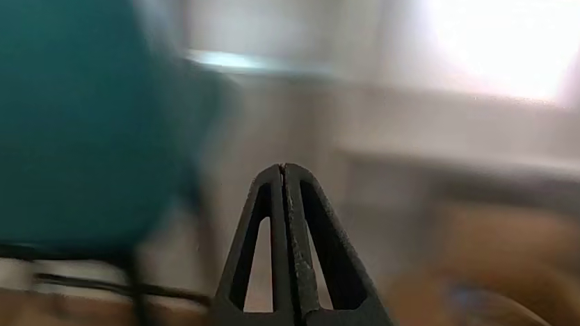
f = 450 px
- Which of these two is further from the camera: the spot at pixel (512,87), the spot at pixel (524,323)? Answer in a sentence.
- The farther one is the spot at pixel (512,87).
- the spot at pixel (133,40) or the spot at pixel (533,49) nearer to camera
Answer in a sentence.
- The nearer one is the spot at pixel (133,40).
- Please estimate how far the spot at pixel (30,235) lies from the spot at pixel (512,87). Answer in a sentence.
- That's roughly 104.8 centimetres.
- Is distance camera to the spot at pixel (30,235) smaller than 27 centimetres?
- nope
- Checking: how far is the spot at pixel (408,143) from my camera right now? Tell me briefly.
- 85.2 centimetres or so.
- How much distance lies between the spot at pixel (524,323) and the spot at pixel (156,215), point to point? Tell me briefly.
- Just about 76.8 centimetres.
